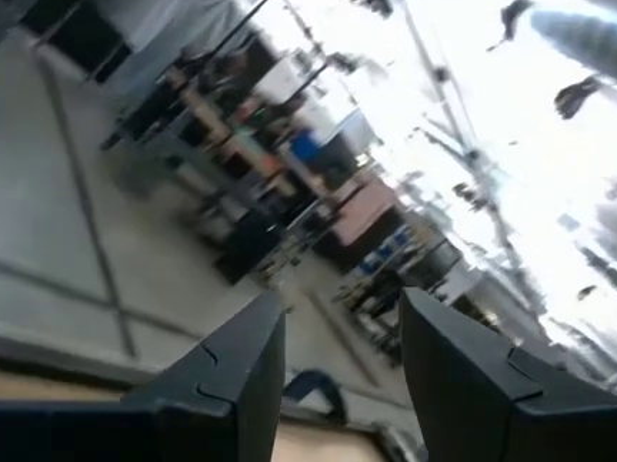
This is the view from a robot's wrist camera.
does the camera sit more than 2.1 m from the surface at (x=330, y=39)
Yes
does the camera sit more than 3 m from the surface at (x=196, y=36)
Yes
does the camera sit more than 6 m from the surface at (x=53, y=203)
No
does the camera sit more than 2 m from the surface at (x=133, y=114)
Yes
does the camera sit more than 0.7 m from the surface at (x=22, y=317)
Yes
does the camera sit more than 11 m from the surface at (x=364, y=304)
No
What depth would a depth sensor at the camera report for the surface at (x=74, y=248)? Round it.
Somewhere near 2.3 m.
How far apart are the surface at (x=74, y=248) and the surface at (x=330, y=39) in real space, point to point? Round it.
Best guess: 3.3 m.
